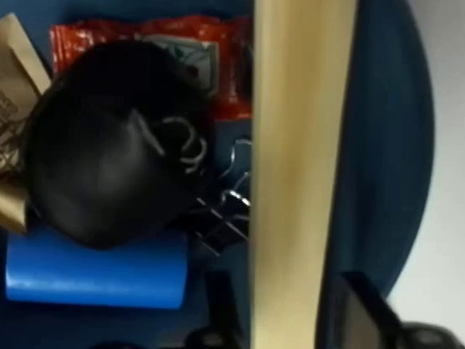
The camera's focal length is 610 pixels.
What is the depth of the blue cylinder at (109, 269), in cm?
19.8
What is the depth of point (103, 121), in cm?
16.6
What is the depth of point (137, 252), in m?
0.202
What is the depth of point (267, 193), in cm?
15.1
